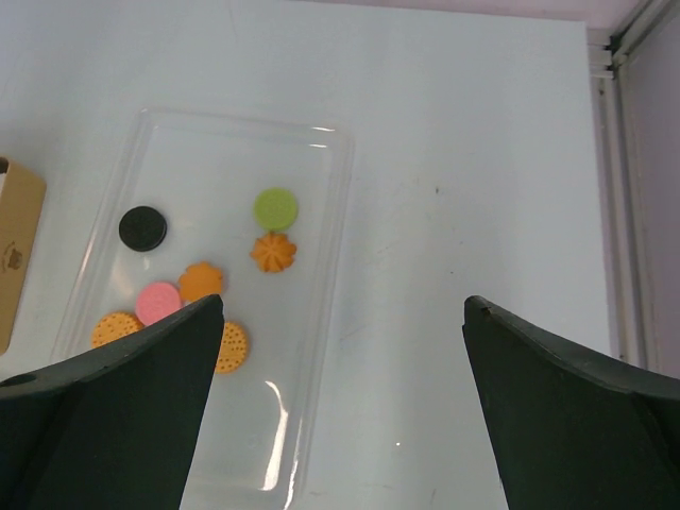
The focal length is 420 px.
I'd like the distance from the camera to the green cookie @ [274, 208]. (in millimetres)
423mm.
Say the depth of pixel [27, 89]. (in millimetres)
472mm.
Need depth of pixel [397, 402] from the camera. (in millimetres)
381mm.
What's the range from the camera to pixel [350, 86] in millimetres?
470mm.
